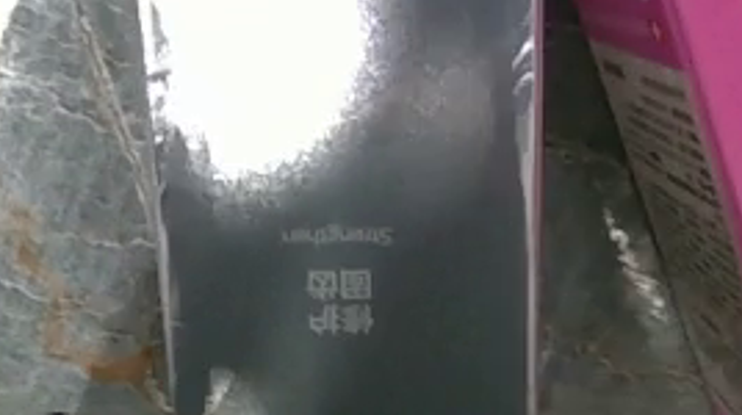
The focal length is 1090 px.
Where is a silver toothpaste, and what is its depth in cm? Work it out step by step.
Location: (339, 186)
Edges: (175, 412), (535, 412)
Apparent size = 535 - 175 = 360 px
Actual size ≈ 3.6 cm
Distance = focal length × actual size / apparent size = 1090 × 3.6 / 360 = 10.9 cm
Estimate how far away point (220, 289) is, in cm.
10.6
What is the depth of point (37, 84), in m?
0.145
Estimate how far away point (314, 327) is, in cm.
10.7
